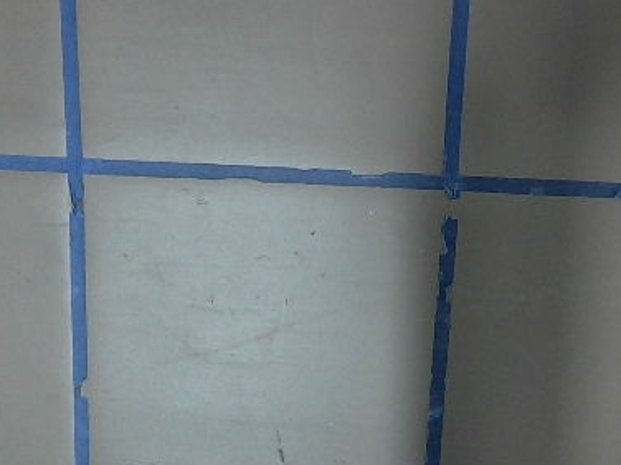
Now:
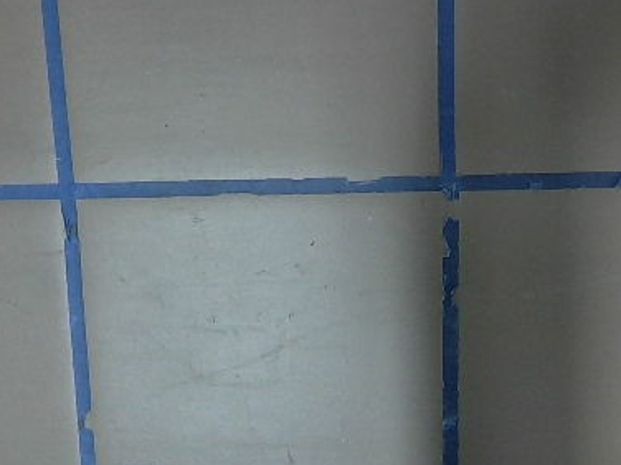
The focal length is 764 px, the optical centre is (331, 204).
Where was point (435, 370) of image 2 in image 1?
[424, 362]
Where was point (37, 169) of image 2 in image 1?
[46, 141]
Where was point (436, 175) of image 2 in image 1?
[439, 174]
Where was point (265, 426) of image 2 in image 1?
[255, 405]
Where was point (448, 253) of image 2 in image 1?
[445, 250]
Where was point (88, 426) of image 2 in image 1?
[83, 394]
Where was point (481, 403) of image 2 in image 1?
[467, 397]
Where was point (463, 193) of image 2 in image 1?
[464, 194]
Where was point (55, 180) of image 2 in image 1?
[63, 154]
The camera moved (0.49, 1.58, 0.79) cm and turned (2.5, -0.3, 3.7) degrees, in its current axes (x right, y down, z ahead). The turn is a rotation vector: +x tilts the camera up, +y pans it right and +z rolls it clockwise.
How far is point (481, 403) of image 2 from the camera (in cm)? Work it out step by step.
Match in image 1: (467, 397)
Lens distortion: small
With the camera's turn undone = (467, 397) rotated by (-2.5, 0.3, -3.7) degrees = (486, 424)
Shift in y = 424 - 403 = 21 px
Pixels from centre = 424 - 204 = 220 px
Depth = (focal length * move down - pixels from centre * move ahead) / shift = (764 * 1.58 - 220 * 0.79) / 21 = (1207.12 - 173.8) / 21 = 1033.32 / 21 = 49.2 cm
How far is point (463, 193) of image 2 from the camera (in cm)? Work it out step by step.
Match in image 1: (464, 194)
Lens distortion: small
With the camera's turn undone = (464, 194) rotated by (-2.5, 0.3, -3.7) degrees = (468, 219)
Shift in y = 219 - 193 = 26 px
Pixels from centre = 219 - 204 = 15 px
Depth = (focal length * move down - pixels from centre * move ahead) / shift = (764 * 1.58 - 15 * 0.79) / 26 = (1207.12 - 11.85) / 26 = 1195.27 / 26 = 46.0 cm
